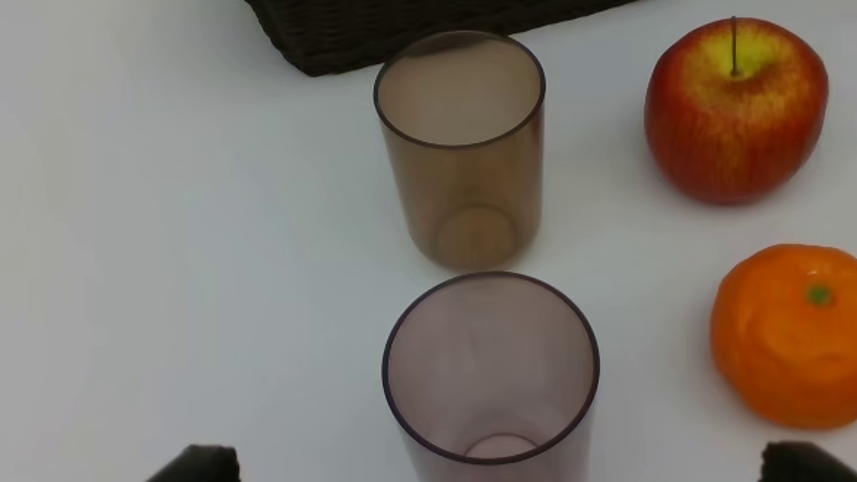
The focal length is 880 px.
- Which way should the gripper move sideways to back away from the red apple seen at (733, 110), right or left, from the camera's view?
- left
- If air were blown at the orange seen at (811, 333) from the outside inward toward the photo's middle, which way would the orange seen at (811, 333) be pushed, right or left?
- left
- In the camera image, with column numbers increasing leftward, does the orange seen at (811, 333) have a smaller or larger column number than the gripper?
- smaller
